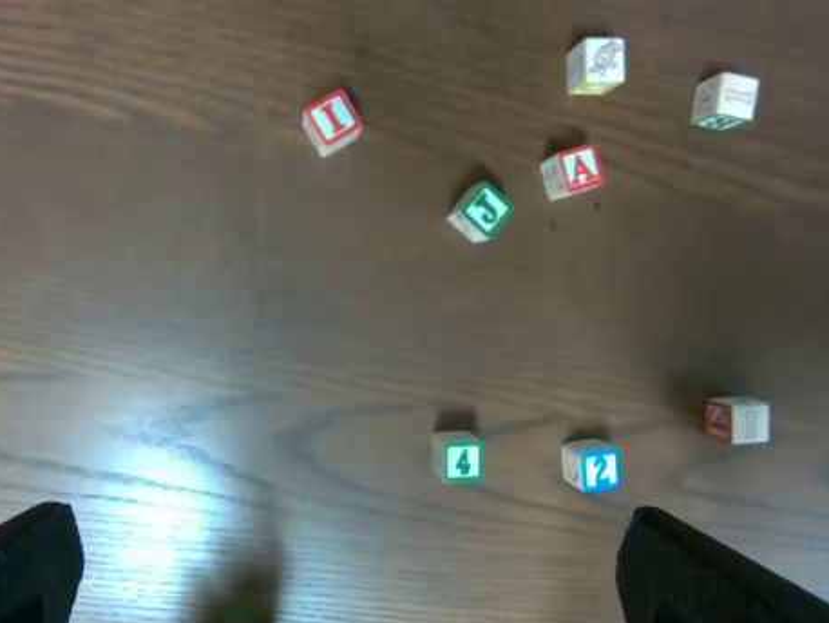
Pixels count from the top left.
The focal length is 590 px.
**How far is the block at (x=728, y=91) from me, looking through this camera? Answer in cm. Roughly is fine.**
42 centimeters.

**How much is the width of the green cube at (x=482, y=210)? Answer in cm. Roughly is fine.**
3 centimeters.

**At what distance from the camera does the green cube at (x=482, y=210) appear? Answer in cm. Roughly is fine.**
41 centimeters.

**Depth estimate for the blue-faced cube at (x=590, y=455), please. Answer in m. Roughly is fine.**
0.43 meters.

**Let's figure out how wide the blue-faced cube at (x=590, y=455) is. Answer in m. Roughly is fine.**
0.04 meters.

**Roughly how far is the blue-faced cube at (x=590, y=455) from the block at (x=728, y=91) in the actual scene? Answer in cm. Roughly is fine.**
28 centimeters.

